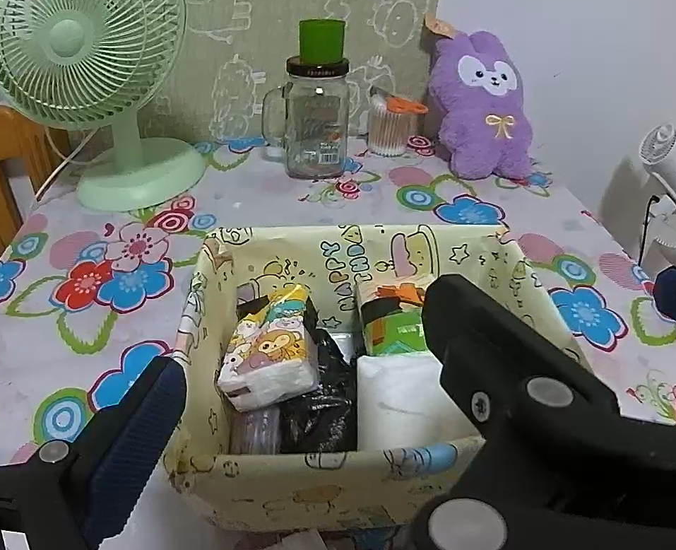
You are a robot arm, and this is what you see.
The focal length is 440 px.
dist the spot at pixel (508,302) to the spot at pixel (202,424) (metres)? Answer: Straight line: 0.188 m.
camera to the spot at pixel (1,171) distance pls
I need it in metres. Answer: 0.538 m.
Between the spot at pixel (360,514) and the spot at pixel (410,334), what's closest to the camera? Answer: The spot at pixel (360,514) is closer to the camera.
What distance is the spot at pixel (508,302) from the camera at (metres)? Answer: Depth: 0.254 m.
